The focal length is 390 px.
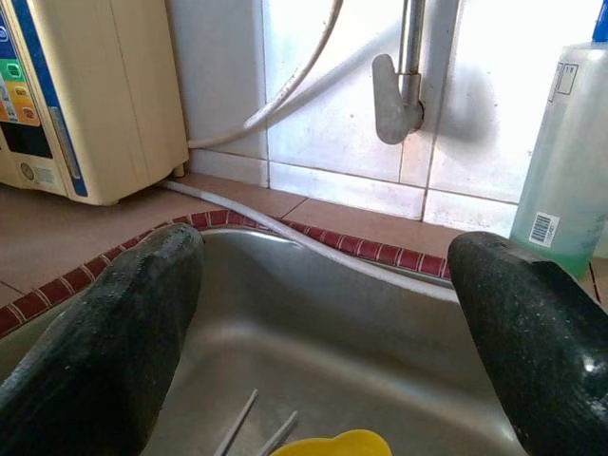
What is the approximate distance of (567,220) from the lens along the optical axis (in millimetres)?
278

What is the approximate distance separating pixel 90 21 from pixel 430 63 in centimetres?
30.9

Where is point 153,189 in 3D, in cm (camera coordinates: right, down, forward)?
(-18.6, -3.8, 46.9)

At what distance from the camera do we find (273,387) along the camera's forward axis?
40.1 cm

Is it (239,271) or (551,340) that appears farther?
(239,271)

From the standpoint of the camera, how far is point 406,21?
306 millimetres

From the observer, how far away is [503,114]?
1.076 ft

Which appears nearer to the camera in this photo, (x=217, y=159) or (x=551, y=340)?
(x=551, y=340)

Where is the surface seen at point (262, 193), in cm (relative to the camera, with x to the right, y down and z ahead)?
(-5.0, -3.3, 46.9)

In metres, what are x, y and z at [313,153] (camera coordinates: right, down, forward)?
(0.013, -0.076, 0.431)

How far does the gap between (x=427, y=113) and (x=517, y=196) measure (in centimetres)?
11.5

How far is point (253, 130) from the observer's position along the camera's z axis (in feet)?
1.500

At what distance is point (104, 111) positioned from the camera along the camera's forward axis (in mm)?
367

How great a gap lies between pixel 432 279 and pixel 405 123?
134 millimetres

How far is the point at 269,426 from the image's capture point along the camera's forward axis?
0.367 metres

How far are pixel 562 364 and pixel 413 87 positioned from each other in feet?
0.961

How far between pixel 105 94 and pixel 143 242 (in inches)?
13.76

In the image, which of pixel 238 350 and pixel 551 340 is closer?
pixel 551 340

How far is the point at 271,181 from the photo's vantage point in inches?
18.70

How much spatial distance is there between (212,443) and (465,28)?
436 mm

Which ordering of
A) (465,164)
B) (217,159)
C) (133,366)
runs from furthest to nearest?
(217,159)
(465,164)
(133,366)

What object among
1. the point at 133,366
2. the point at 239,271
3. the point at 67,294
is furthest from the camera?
the point at 239,271

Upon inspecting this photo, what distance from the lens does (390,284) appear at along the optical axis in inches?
13.07
